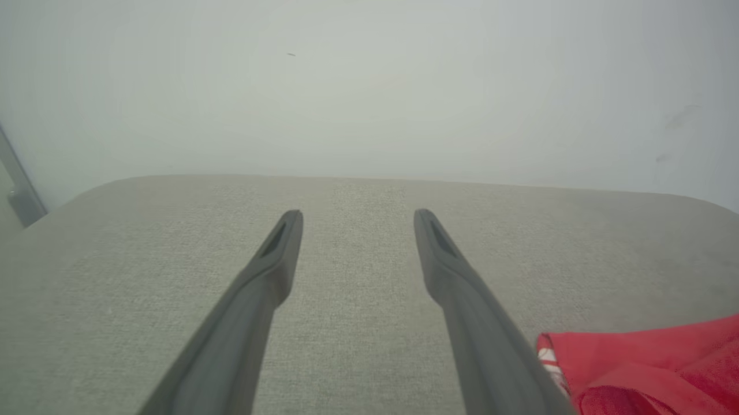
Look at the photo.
> I want to know how far the point at (622,41) is from the camera. (in inches) Leave out the unit.
20.3
> What is the distance between the camera and the point at (675,265) (inches)? Leave out the unit.
11.6
> Out of the point at (441,50) and the point at (320,148), which is closer in?
point at (441,50)
> The point at (102,161) and the point at (127,55): which one is nearer to the camera?
point at (127,55)
> How far back from the lens is the point at (320,247) (inches)? Leave out the unit.
11.3
> If you measured straight from the point at (127,55) to the point at (675,265) with a ruler, what would you get (inches)? Leave out the unit.
33.7
